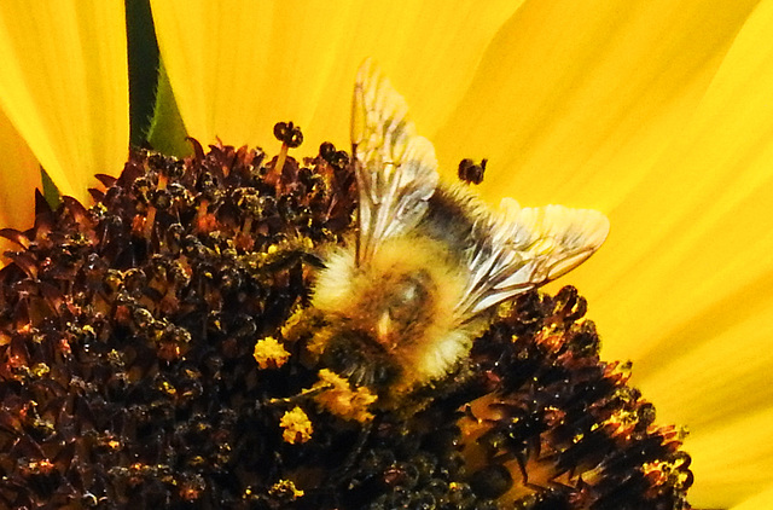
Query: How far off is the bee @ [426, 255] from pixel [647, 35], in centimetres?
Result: 2.4 centimetres
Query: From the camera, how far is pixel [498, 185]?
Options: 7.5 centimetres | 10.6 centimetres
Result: 10.6 centimetres
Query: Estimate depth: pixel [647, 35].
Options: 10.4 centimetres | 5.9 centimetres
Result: 10.4 centimetres
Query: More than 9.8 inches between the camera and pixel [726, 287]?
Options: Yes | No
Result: No
